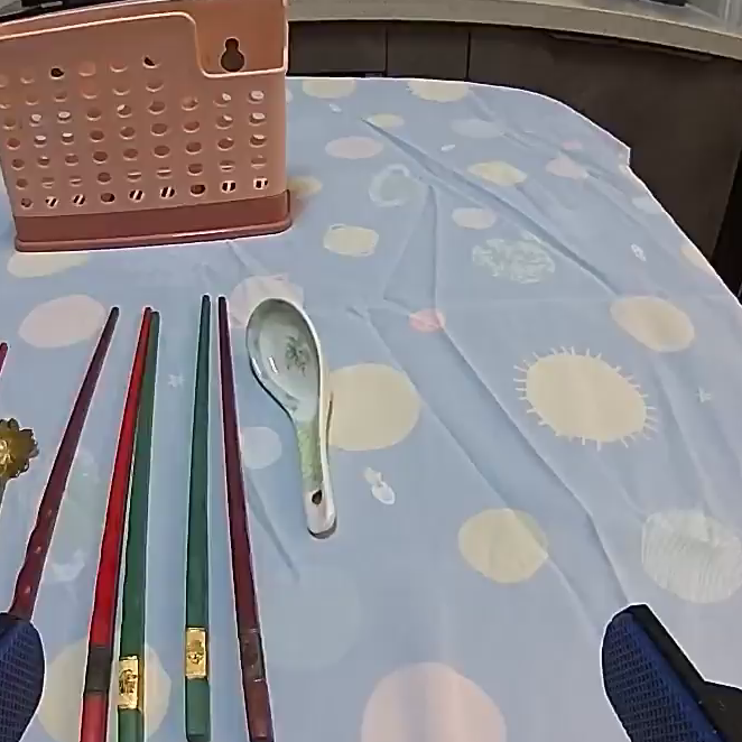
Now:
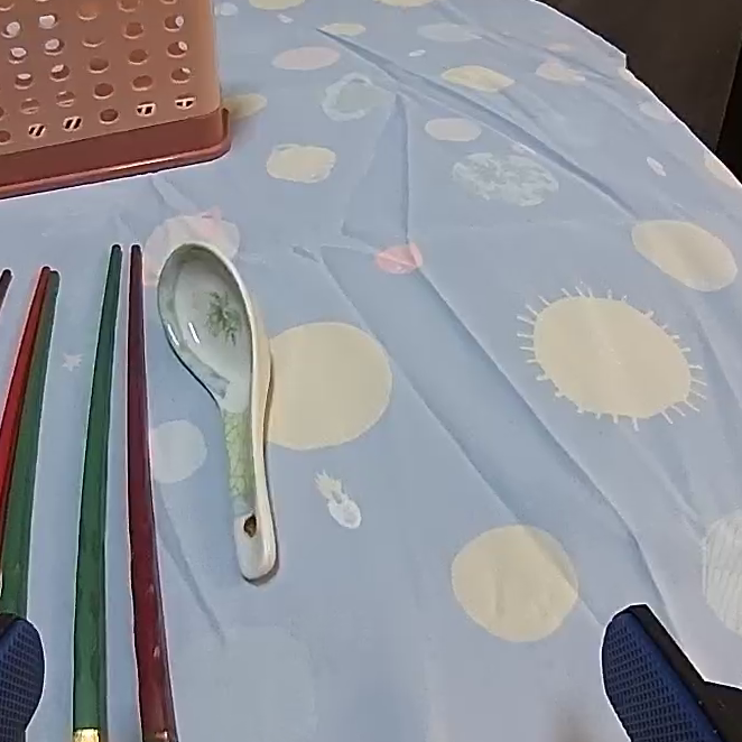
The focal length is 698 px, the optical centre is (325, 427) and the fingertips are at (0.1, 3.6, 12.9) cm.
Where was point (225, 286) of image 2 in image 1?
[300, 332]
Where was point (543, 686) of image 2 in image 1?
[522, 614]
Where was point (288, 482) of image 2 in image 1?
[343, 472]
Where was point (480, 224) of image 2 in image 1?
[490, 297]
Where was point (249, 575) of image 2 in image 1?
[315, 531]
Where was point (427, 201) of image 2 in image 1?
[450, 276]
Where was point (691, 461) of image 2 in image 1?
[640, 473]
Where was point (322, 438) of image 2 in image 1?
[368, 444]
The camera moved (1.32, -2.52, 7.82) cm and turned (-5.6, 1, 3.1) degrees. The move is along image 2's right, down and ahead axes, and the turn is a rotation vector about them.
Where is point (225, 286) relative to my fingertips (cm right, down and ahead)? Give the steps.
In image 1: (300, 332)
Lens distortion: small
With the camera's turn undone = (300, 332) rotated by (5.6, -1, -3.1) degrees = (280, 263)
Shift in x = 280 - 225 = 55 px
Pixels from centre = 280 - 325 = -45 px
Depth = (focal length × move right - pixels from centre × move ahead) / shift = (698 × 1.32 - (-45) × 7.82) / 55 = (921.36 - (-351.9)) / 55 = 1273.26 / 55 = 23.2 cm
Right of the camera ≈ -3.4 cm
Down from the camera ≈ -4.8 cm
Offset = (right, down, depth) - fingertips = (-3.4, -4.8, 23.2) - (0.1, 3.6, 12.9) = (-3.5, -8.4, 10.3) cm
Would closing now pinch that exact spot? no
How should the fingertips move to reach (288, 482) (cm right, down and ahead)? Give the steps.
In image 1: (343, 472)
Lens distortion: small
With the camera's turn undone = (343, 472) rotated by (5.6, -1, -3.1) degrees = (331, 403)
Shift in y = 403 - 482 = -79 px
Pixels from centre = 403 - 427 = -24 px
Depth = (focal length × move down - pixels from centre × move ahead) / shift = (698 × (-2.52) - (-24) × 7.82) / (-79) = (-1758.96 - (-187.68)) / (-79) = -1571.28 / (-79) = 19.9 cm
Right of the camera = (x - centre x) × depth / focal length = (288 - 325) × 19.9 / 698 = -1.1 cm
Down from the camera = (y - centre y) × depth / focal length = (482 - 427) × 19.9 / 698 = 1.6 cm
Offset = (right, down, depth) - fingertips = (-1.1, 1.6, 19.9) - (0.1, 3.6, 12.9) = (-1.2, -2.0, 7.0) cm
Would closing now pinch that exact spot? no
